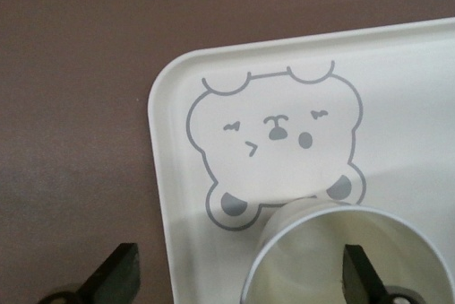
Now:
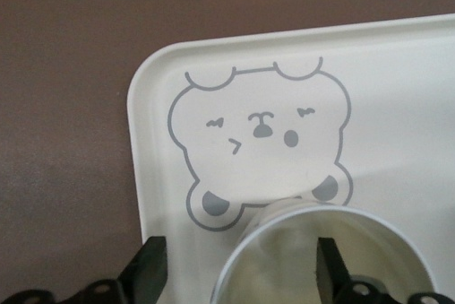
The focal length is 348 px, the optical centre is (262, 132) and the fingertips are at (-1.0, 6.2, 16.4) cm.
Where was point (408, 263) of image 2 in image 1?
[425, 259]
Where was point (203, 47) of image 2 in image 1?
[219, 54]
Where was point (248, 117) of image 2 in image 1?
[264, 121]
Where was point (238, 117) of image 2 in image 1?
[254, 120]
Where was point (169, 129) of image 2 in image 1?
[188, 133]
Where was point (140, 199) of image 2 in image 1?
[162, 202]
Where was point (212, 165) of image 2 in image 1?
[230, 167]
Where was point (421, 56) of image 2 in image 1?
[429, 57]
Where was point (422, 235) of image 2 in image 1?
[434, 231]
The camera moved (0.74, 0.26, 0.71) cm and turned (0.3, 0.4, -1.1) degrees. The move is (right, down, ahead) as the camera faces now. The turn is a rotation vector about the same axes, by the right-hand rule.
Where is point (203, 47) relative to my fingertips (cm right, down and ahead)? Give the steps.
In image 1: (219, 54)
Lens distortion: small
With the camera's turn undone = (219, 54) rotated by (-0.3, -0.4, 1.1) degrees = (218, 55)
Parallax in x = 218 − 203 = 15 px
Pixels from centre = 218 − 262 = -44 px
Depth = (focal length × move right − pixels from centre × move ahead) / parallax = (348 × 0.74 − (-44) × 0.71) / 15 = (257.52 − (-31.24)) / 15 = 288.76 / 15 = 19.3 cm
Right of the camera = (x − centre x) × depth / focal length = (203 − 262) × 19.3 / 348 = -3.3 cm
Down from the camera = (y − centre y) × depth / focal length = (47 − 132) × 19.3 / 348 = -4.7 cm
Offset = (right, down, depth) − fingertips = (-3.3, -4.7, 19.3) − (-1.0, 6.2, 16.4) = (-2.3, -10.9, 2.9) cm
Would closing now pinch that exact spot? no
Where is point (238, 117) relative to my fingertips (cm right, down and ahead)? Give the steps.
In image 1: (254, 120)
Lens distortion: small
With the camera's turn undone = (254, 120) rotated by (-0.3, -0.4, 1.1) degrees = (252, 122)
Parallax in x = 252 − 238 = 14 px
Pixels from centre = 252 − 262 = -10 px
Depth = (focal length × move right − pixels from centre × move ahead) / parallax = (348 × 0.74 − (-10) × 0.71) / 14 = (257.52 − (-7.1)) / 14 = 264.62 / 14 = 18.9 cm
Right of the camera = (x − centre x) × depth / focal length = (238 − 262) × 18.9 / 348 = -1.3 cm
Down from the camera = (y − centre y) × depth / focal length = (117 − 132) × 18.9 / 348 = -0.8 cm
Offset = (right, down, depth) − fingertips = (-1.3, -0.8, 18.9) − (-1.0, 6.2, 16.4) = (-0.3, -7.0, 2.5) cm
Would closing now pinch that exact spot? no
